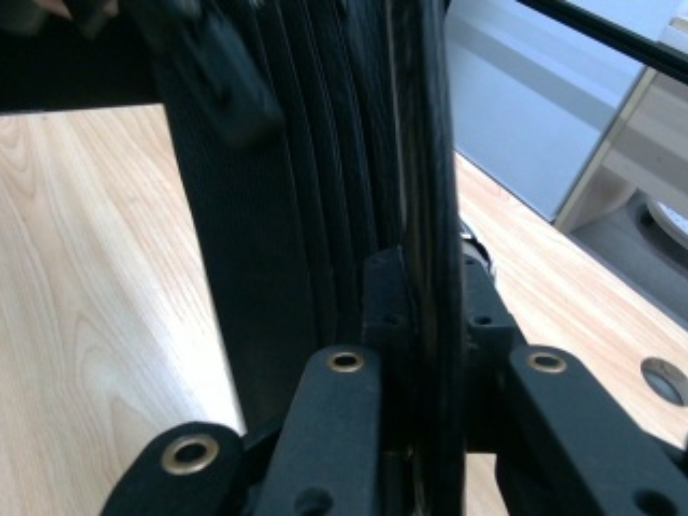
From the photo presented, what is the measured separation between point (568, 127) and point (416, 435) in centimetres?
146.4

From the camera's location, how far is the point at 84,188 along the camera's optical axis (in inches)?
16.73

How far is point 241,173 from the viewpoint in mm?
171

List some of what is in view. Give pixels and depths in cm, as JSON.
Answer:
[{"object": "pouch", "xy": [424, 216], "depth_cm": 7.3}]

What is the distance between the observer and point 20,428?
26.9 cm

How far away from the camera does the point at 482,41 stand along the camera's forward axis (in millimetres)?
1485

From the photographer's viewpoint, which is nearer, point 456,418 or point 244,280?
point 456,418

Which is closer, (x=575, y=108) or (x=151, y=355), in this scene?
(x=151, y=355)

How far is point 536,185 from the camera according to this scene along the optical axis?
4.830 feet

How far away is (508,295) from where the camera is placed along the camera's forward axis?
424 millimetres

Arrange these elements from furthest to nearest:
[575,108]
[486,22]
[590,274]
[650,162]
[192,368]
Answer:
[486,22] → [575,108] → [650,162] → [590,274] → [192,368]

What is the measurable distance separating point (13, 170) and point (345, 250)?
0.392 m

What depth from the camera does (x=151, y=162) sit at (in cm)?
47.1

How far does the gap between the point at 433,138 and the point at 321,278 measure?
10.0cm

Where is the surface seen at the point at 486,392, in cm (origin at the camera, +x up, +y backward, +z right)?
(-2.2, -7.6, 2.4)

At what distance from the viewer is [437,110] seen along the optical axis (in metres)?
0.070

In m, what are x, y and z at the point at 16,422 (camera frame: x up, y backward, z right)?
(-0.091, -0.271, -0.181)

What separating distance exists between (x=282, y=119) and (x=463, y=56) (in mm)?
1601
